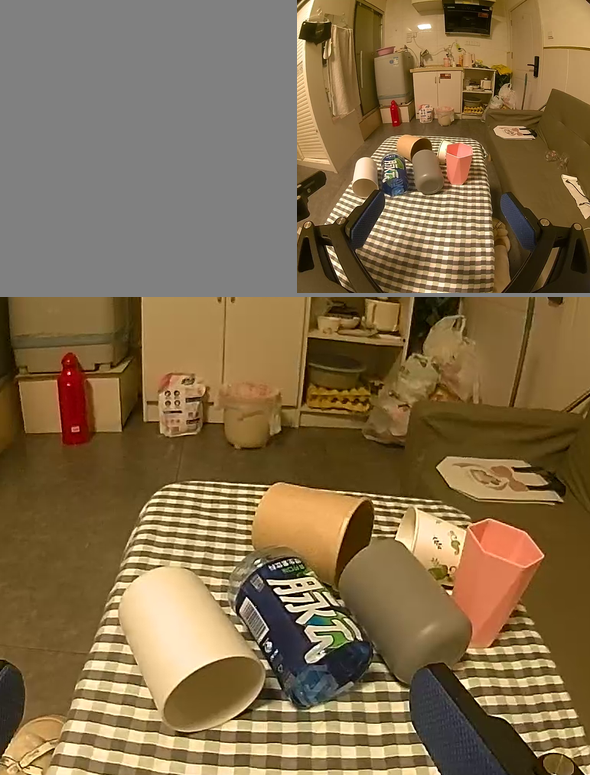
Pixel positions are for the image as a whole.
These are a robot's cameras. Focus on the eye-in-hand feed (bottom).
Range to the brown paper cup @ <311, 526>?
Answer:
Approximately 390 mm.
Estimate the distance from the camera to the blue bottle @ <301, 635>.
Answer:
Approximately 291 mm.
Tell me how far into the scene the small patterned cup @ <431, 539> sits, measured from the camera.
Answer:
Approximately 416 mm.
what depth is the grey cup @ <403, 611> at
Answer:
Approximately 330 mm.
Is the spot at <127, 396> nearer to the camera than the white cup @ <190, 650>, or the other way round?
Answer:
The white cup @ <190, 650>.
